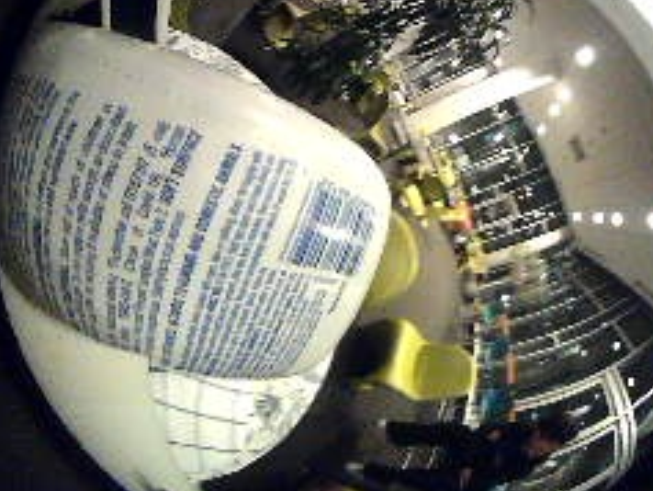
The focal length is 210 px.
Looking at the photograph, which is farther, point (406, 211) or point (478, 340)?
point (478, 340)

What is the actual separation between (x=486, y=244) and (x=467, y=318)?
180.3 cm

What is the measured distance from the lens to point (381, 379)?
1.224 metres

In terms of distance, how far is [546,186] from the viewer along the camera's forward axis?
291.2cm

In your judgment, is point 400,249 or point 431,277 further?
point 431,277

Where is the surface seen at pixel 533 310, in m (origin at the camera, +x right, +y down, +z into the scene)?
(4.565, 1.843, 3.349)

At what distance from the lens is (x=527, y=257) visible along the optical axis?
11.385 feet

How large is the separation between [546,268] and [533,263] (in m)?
0.398

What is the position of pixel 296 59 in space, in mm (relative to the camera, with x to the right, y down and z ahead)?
(-320, -1452, 1266)

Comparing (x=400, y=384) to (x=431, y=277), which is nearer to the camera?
(x=400, y=384)

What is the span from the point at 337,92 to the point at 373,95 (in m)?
0.925

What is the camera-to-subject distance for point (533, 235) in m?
3.329

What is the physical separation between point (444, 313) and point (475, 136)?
4033 mm

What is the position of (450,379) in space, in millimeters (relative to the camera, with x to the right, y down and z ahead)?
(808, 1007, 1222)

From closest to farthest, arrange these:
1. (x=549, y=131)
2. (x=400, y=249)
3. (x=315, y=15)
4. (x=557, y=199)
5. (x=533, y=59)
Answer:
1. (x=400, y=249)
2. (x=315, y=15)
3. (x=533, y=59)
4. (x=549, y=131)
5. (x=557, y=199)

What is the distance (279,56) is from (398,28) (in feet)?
3.321

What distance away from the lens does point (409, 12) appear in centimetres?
80.6

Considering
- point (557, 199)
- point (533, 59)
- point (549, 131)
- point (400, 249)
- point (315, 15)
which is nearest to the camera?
point (400, 249)

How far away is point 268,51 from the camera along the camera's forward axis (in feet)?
4.393

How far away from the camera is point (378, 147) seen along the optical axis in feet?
7.239

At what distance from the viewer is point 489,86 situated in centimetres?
249.5

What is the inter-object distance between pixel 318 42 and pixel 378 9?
1.904 feet

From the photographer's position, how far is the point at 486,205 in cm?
385.3
